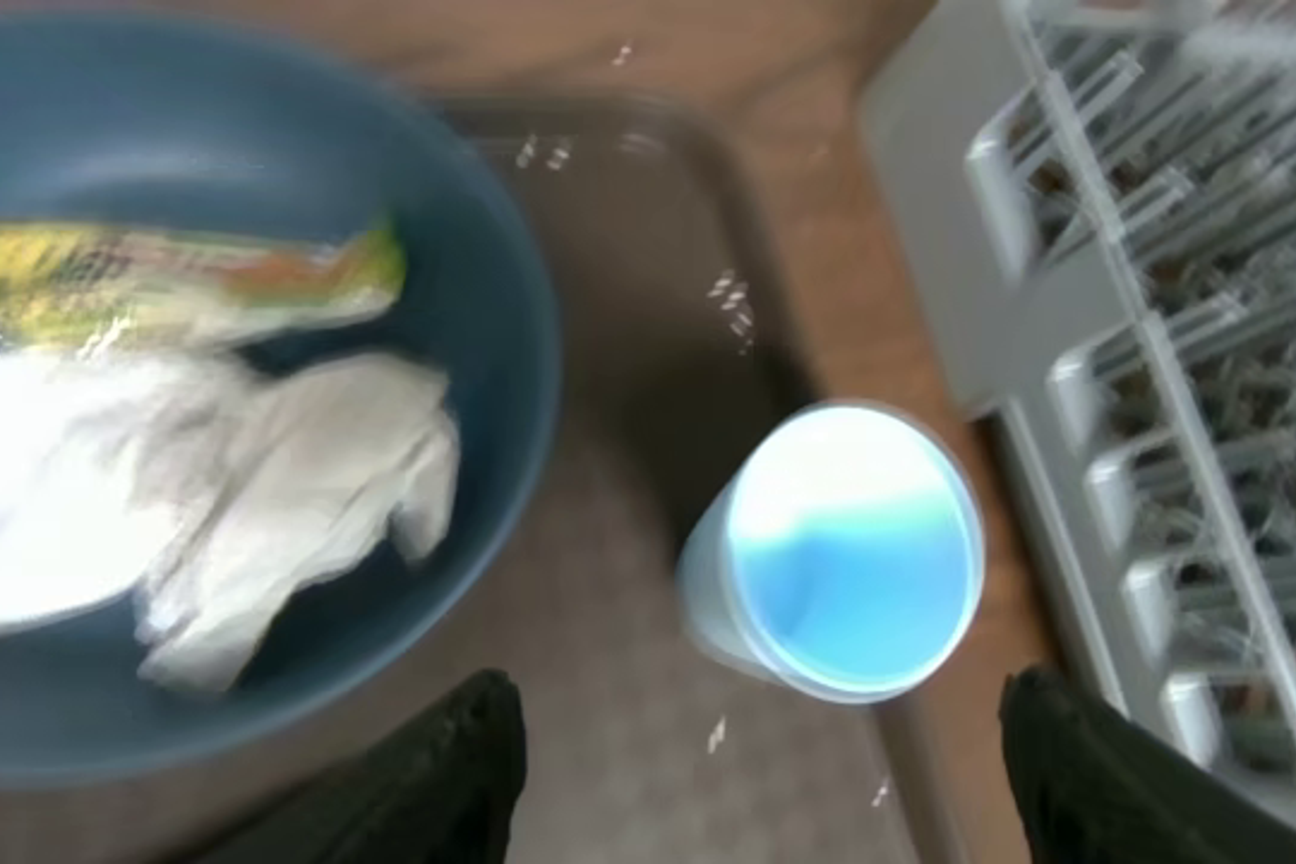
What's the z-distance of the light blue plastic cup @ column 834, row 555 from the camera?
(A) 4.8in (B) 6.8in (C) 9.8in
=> (C) 9.8in
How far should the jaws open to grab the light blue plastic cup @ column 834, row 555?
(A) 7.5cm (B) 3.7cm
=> (A) 7.5cm
